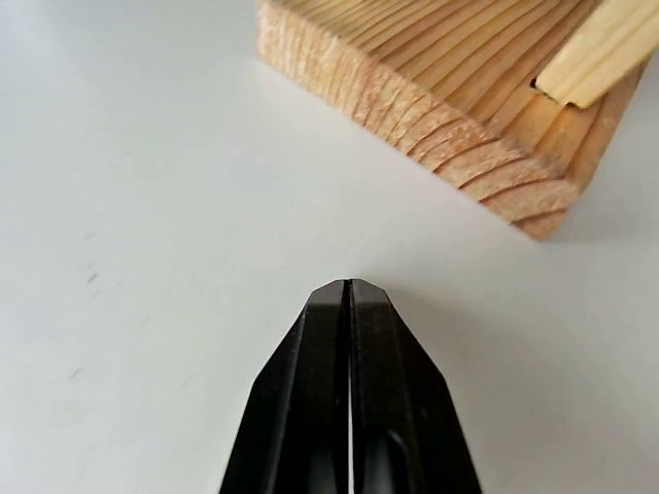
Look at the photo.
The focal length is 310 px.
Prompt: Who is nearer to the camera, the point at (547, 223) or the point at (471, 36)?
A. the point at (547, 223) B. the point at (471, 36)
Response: A.

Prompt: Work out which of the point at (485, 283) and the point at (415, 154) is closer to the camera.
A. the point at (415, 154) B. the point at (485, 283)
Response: B.

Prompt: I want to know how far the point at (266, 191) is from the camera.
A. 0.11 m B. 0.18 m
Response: A.

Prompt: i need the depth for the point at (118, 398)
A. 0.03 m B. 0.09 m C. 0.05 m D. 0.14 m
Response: B.

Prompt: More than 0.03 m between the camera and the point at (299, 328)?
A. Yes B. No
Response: A.

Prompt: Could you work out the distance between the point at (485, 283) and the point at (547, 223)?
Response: 0.03 m

